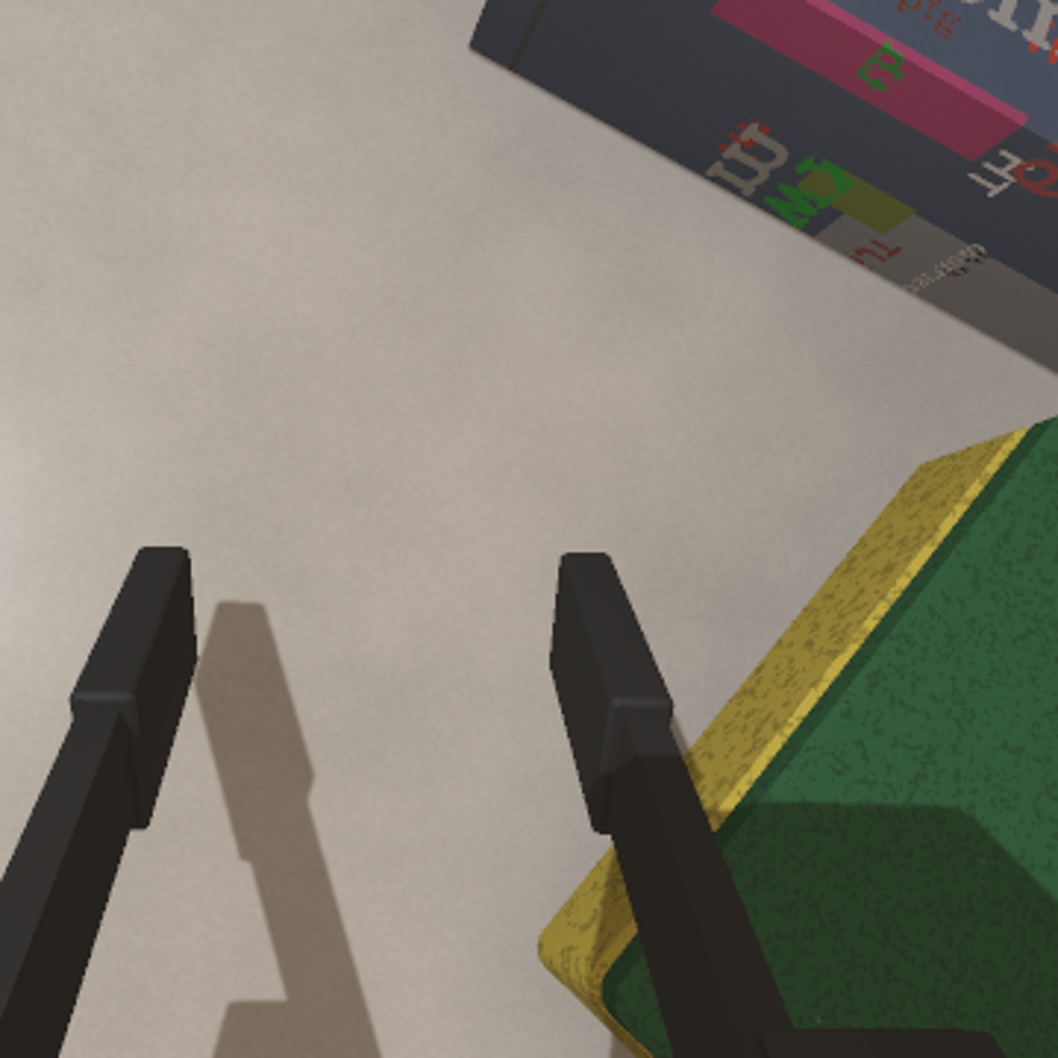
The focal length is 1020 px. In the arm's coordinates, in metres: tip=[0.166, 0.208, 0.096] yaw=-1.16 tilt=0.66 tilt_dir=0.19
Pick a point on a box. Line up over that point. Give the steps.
Box: pixel (991, 145)
Spot straight below the gripper: (351, 623)
Error right in the image ≈ 0.076 m
Error up in the image ≈ 0.059 m
Image right, in the arm's axes = (cos(yaw), sin(yaw)) = (cos(-1.16), sin(-1.16)) = (0.399, -0.917)
Image up, in the arm's axes = (-sin(yaw), cos(yaw)) = (0.917, 0.399)
Move = error right × image right + error up × image up = 0.076 × (0.399, -0.917) + 0.059 × (0.917, 0.399) = (0.084, -0.046) m
New position = tip + move = (0.166, 0.208) + (0.084, -0.046) = (0.250, 0.162) m
Distance to move = √(0.084² + (-0.046)²) = 0.096 m
Lined up before the move (within 0.02 m)? 0.096 ≥ 0.02, so no
